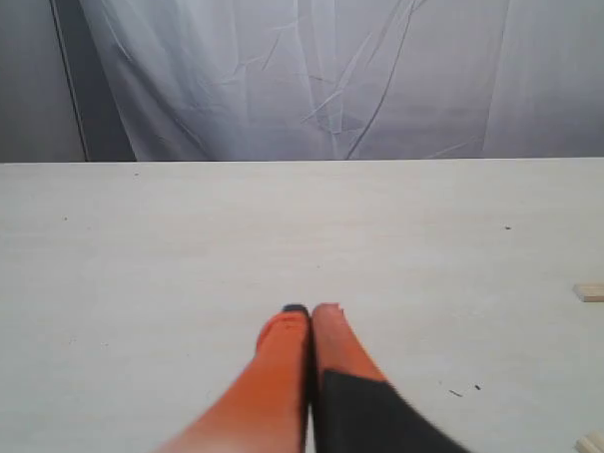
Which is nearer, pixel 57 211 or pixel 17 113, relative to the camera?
pixel 57 211

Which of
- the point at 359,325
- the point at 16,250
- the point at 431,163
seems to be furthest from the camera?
the point at 431,163

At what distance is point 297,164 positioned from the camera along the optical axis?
0.696m

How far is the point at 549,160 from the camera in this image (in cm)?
71.8

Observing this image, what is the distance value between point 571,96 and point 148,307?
0.735m

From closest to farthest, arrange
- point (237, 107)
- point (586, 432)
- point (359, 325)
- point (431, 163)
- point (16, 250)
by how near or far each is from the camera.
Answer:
point (586, 432) < point (359, 325) < point (16, 250) < point (431, 163) < point (237, 107)

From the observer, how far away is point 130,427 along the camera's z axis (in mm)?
324

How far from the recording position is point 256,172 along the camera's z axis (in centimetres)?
67.0

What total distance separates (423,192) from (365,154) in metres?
0.249

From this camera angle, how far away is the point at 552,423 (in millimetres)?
328

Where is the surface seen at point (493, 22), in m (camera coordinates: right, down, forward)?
(0.289, -0.308, 0.734)

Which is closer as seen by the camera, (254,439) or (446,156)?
(254,439)

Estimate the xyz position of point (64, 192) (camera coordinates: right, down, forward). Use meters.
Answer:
(-0.291, -0.043, 0.608)

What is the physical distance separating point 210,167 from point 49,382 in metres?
0.382

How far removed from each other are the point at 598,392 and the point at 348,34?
1.920 ft

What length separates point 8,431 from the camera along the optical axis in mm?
320

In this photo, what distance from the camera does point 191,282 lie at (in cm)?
45.4

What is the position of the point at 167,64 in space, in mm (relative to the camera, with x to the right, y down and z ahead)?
(-218, -262, 792)

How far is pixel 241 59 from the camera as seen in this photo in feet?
2.527

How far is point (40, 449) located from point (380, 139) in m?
0.667

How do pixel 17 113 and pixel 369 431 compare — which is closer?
pixel 369 431

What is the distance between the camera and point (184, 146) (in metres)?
0.897

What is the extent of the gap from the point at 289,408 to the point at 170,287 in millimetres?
392
